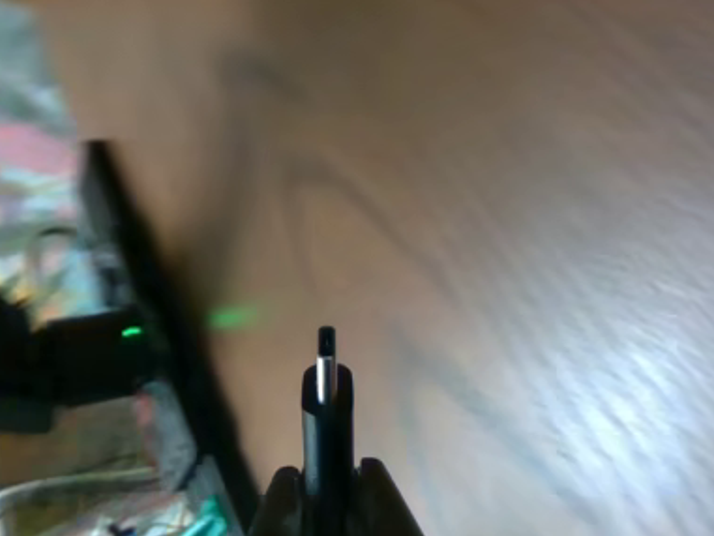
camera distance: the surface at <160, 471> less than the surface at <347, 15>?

No.

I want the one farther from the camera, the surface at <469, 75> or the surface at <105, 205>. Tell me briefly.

That would be the surface at <105, 205>.

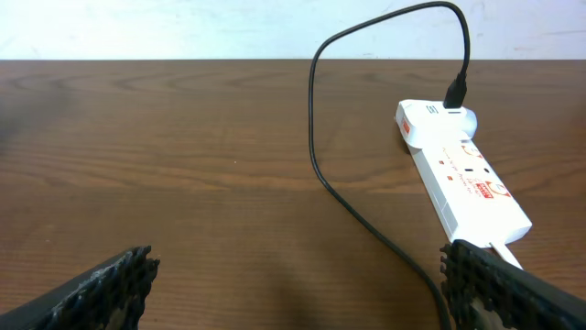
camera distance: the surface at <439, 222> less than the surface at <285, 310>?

No.

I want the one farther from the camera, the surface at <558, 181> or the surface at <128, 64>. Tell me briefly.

That would be the surface at <128, 64>.

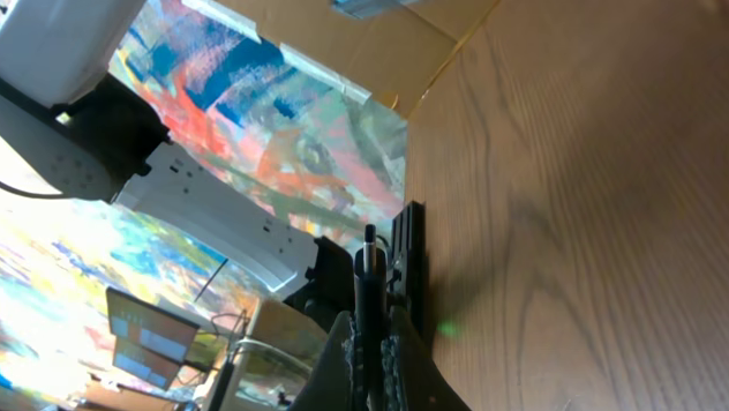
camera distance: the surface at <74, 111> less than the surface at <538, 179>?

Yes.

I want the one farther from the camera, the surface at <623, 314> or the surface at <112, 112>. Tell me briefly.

That would be the surface at <112, 112>.

